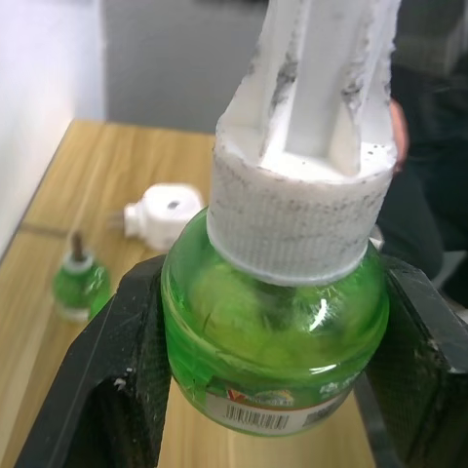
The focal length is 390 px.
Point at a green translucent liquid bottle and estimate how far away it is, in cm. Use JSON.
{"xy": [266, 358], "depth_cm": 6.1}
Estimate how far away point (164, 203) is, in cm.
35.2
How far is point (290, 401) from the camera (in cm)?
6.6
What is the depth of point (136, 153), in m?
0.49
